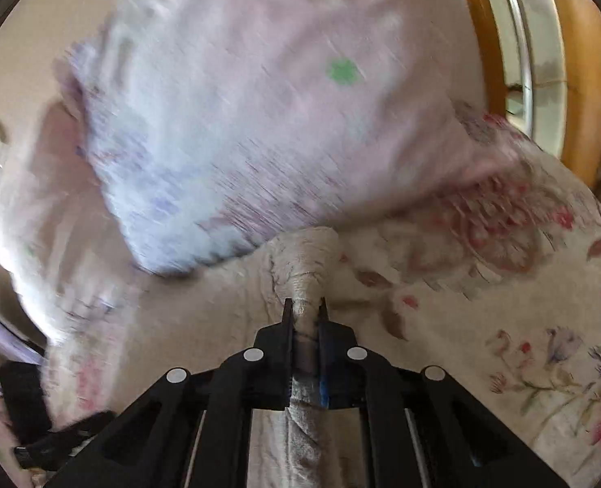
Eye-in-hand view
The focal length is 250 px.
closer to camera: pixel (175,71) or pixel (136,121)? pixel (175,71)
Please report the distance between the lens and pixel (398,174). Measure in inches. about 7.0 inches
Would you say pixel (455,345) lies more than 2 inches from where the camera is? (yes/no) yes
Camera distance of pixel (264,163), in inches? about 7.1 inches
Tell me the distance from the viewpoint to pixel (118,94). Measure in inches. about 6.9 inches
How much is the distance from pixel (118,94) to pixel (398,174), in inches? about 11.4 inches
